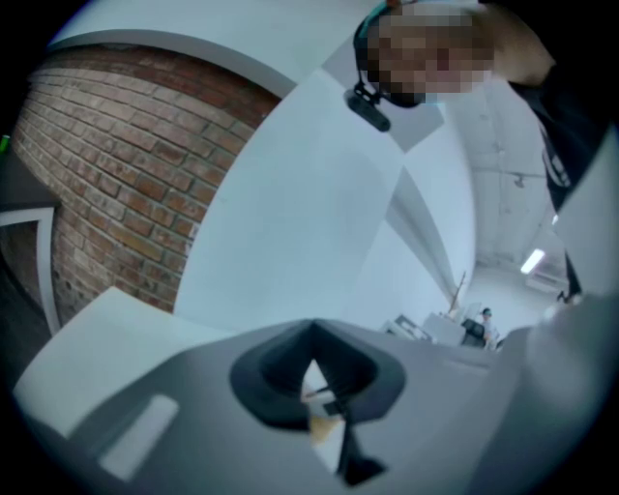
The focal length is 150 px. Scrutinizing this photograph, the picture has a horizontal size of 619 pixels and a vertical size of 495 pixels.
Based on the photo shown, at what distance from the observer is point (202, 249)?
0.239 metres

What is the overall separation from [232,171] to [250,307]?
11.20 inches

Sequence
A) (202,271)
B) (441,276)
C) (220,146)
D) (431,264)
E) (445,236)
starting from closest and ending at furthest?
(202,271) → (220,146) → (445,236) → (431,264) → (441,276)

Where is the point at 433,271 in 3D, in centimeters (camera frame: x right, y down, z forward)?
(121.5, 23.6, 118.6)

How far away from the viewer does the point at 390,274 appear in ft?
2.636

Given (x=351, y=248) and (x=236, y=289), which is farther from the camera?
(x=351, y=248)

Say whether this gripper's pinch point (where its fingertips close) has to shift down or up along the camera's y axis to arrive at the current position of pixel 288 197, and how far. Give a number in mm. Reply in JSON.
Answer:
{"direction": "up", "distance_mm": 156}

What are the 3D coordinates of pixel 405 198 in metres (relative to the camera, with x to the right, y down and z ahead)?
(0.486, -0.251, 0.652)

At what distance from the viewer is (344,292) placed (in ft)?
1.320

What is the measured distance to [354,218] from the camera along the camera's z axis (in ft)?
1.208

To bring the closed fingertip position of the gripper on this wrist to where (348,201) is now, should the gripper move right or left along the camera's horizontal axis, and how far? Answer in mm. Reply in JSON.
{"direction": "right", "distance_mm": 87}

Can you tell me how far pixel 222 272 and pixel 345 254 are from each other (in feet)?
0.957

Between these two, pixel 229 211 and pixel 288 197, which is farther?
pixel 288 197

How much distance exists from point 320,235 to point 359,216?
0.126m

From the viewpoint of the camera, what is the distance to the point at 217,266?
0.839 ft

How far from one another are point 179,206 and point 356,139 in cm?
53.0

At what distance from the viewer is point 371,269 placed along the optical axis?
2.349ft

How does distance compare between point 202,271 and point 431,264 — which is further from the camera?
point 431,264

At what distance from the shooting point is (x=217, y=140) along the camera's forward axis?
1.099 ft

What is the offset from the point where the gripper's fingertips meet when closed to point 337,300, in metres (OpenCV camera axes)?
(0.066, 0.097, 0.287)

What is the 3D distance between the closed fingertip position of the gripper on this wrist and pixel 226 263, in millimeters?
232

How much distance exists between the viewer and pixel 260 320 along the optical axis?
0.313m

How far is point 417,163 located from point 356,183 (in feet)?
1.419

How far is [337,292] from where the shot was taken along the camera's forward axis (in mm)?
391

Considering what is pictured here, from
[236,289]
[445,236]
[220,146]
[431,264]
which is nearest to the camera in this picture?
[236,289]

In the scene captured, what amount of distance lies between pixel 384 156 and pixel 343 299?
0.453 meters

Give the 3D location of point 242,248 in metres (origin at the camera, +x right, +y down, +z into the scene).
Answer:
(-0.135, 0.003, 0.271)
